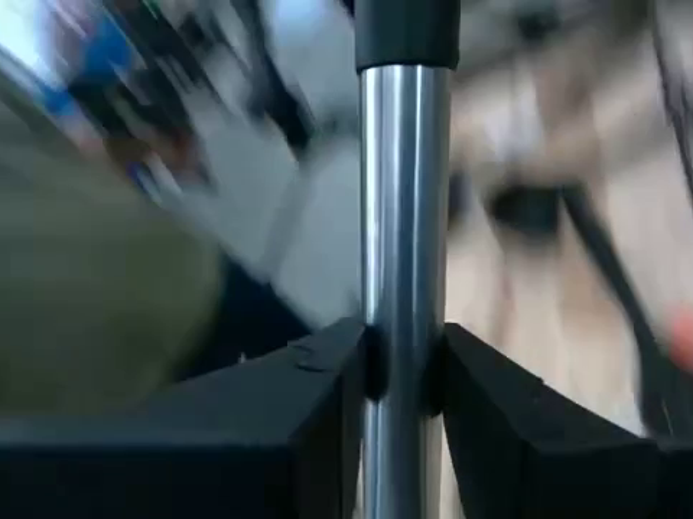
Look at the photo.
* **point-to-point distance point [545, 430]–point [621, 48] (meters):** 0.63
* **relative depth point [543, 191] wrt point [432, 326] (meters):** 0.40
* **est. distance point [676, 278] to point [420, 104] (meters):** 0.37
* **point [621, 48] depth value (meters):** 0.54
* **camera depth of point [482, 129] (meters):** 0.63
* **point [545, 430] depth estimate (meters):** 0.06
